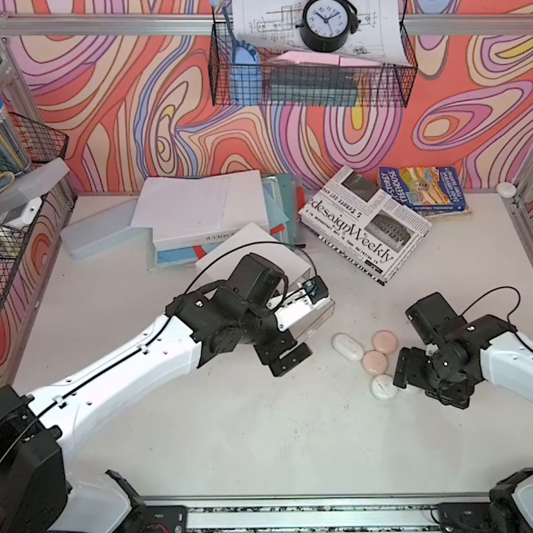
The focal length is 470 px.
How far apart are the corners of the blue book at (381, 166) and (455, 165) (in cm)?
18.9
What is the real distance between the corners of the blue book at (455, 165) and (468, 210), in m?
0.14
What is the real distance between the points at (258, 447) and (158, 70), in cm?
78.2
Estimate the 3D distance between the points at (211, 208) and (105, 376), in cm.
66.4
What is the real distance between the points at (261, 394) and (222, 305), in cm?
35.6
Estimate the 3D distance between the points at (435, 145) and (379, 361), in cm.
56.2
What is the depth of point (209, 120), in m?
1.11
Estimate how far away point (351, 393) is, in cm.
89.5
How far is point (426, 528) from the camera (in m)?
0.76
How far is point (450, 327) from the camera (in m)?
0.70
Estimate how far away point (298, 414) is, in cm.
87.4
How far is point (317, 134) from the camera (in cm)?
113.9
